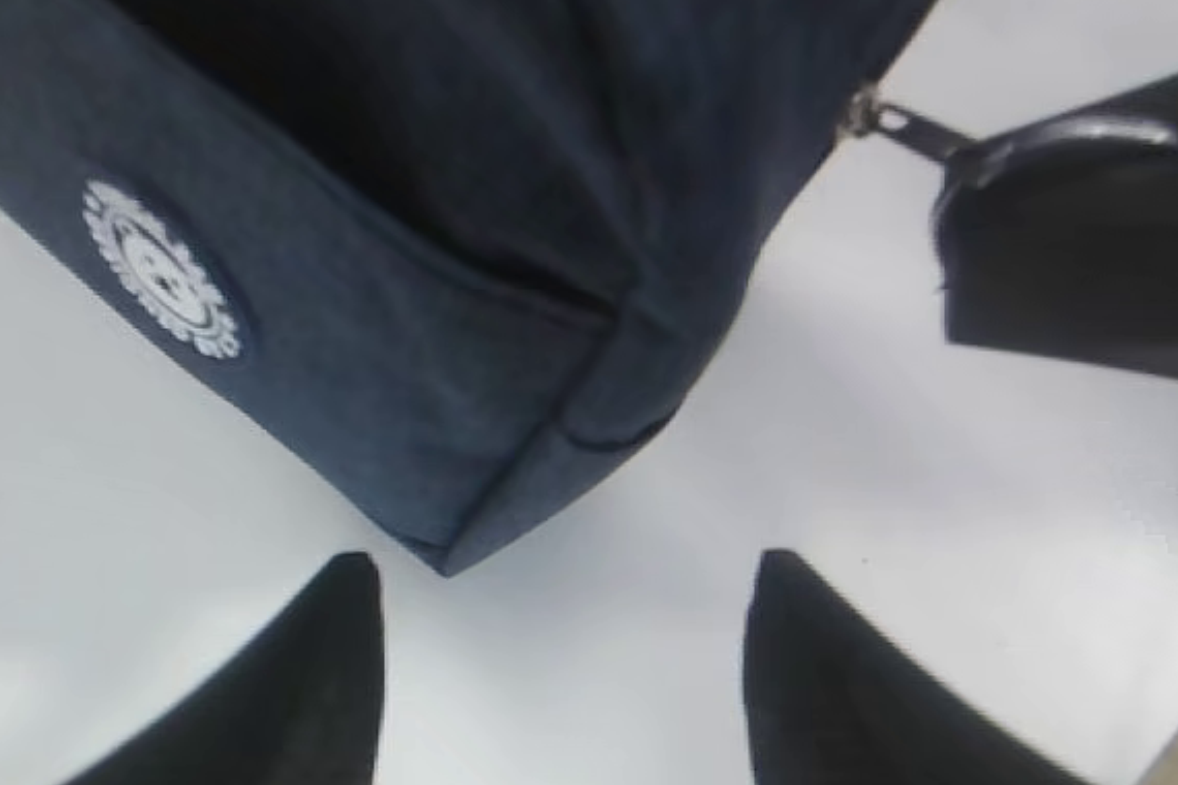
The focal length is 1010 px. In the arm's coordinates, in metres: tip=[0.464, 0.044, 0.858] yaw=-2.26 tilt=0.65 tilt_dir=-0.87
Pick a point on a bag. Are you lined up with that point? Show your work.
Bag: at (356, 170)
Spot straight below the gripper: (500, 629)
Error right in the picture ≈ -0.027 m
Error up in the picture ≈ 0.050 m
Picture right, in the arm's axes = (cos(yaw), sin(yaw)) = (cos(-2.26), sin(-2.26)) = (-0.636, -0.772)
Picture up, in the arm's axes = (-sin(yaw), cos(yaw)) = (0.772, -0.636)
Move = error right * picture right + error up * picture up = -0.027 * (-0.636, -0.772) + 0.050 * (0.772, -0.636) = (0.056, -0.011) m
Goal = tip + move = (0.464, 0.044) + (0.056, -0.011) = (0.520, 0.033) m
Distance to move = sqrt(0.056^2 + (-0.011)^2) = 0.057 m
Lined up (within 0.02 m)? 0.057 >= 0.02, so no
